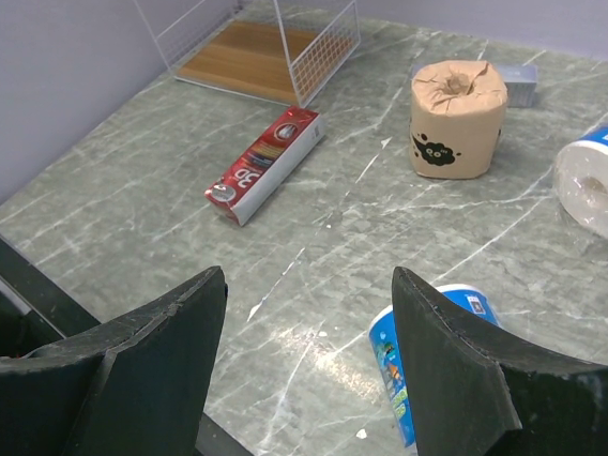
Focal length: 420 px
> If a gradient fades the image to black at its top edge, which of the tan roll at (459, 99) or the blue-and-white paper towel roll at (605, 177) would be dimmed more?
the tan roll
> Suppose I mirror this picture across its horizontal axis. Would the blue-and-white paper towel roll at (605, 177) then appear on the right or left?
right
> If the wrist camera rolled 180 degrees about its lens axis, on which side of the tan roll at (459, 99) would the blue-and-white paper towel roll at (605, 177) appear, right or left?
left
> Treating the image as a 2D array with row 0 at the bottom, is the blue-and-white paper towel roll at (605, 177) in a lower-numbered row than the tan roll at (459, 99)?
yes
